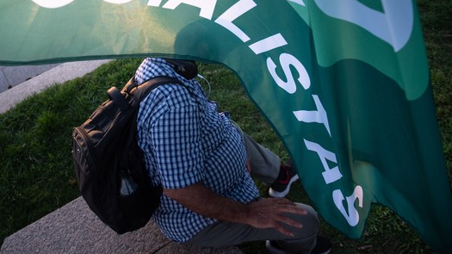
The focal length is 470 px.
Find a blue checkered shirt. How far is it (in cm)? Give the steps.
Position in the image: (188, 149)
Edge pixels: (161, 59), (211, 223)
Span in the image = √((211 - 161)² + (223 - 59)²) = 171 px
Physical span ≈ 54.2 cm
Distance = focal length · physical span / span in the image = 470 · 54.2 / 171 = 149.0 cm
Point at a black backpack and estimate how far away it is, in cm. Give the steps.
Position in the image: (116, 160)
Edge pixels: (114, 231), (118, 91)
Span in the image = √((118 - 114)² + (231 - 91)²) = 140 px
Physical span ≈ 44.8 cm
Distance = focal length · physical span / span in the image = 470 · 44.8 / 140 = 150.4 cm
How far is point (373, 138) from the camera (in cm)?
119.7
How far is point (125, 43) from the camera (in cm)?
115.6
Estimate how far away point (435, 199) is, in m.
1.140
